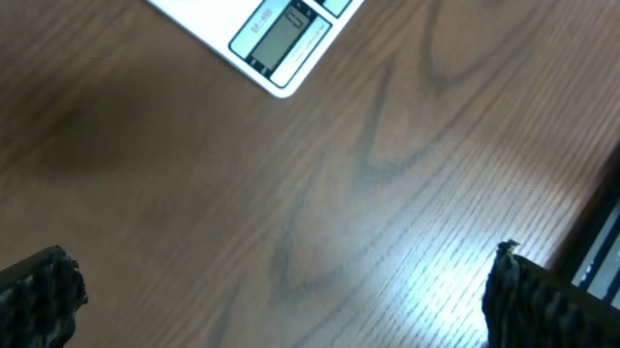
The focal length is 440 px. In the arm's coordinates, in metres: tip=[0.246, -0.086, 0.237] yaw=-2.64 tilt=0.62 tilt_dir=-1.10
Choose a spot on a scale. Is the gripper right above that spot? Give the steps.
Scale: at (266, 0)
Where the gripper would land: (277, 222)
Error right in the picture ≈ -0.011 m
Error up in the picture ≈ 0.170 m
Picture right, in the arm's axes = (cos(yaw), sin(yaw)) = (cos(-2.64), sin(-2.64)) = (-0.877, -0.481)
Picture up, in the arm's axes = (-sin(yaw), cos(yaw)) = (0.481, -0.877)
Move = error right × picture right + error up × picture up = -0.011 × (-0.877, -0.481) + 0.170 × (0.481, -0.877) = (0.091, -0.144) m
Target = tip + move = (0.246, -0.086) + (0.091, -0.144) = (0.337, -0.230) m
Length of the move = √(0.091² + (-0.144)²) = 0.170 m
Lined up (within 0.02 m)? 0.170 ≥ 0.02, so no
